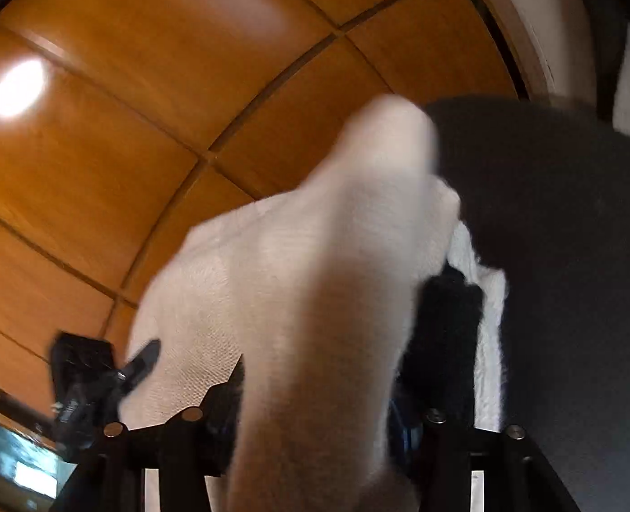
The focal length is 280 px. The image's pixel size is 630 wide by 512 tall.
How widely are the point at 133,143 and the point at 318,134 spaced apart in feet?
1.181

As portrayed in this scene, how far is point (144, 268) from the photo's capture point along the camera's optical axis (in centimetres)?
55.1

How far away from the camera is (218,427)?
75 mm

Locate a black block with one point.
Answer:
[86,387]

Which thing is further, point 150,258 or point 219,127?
point 150,258

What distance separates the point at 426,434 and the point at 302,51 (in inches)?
22.14

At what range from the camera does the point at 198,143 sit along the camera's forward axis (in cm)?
46.1

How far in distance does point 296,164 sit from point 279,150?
0.045m

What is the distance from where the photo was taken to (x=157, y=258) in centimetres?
54.9

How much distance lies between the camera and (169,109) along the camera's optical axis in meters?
0.410

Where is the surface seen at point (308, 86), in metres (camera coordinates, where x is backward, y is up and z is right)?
(-0.453, 0.319, -0.011)

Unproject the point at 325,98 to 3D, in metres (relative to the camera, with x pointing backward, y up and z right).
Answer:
(-0.471, 0.303, 0.020)

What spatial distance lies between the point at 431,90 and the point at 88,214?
77.9 cm

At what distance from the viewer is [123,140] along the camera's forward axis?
16.07 inches

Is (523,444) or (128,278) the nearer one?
(523,444)

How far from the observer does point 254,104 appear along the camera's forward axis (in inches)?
17.83

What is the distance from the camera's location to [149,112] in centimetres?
40.0
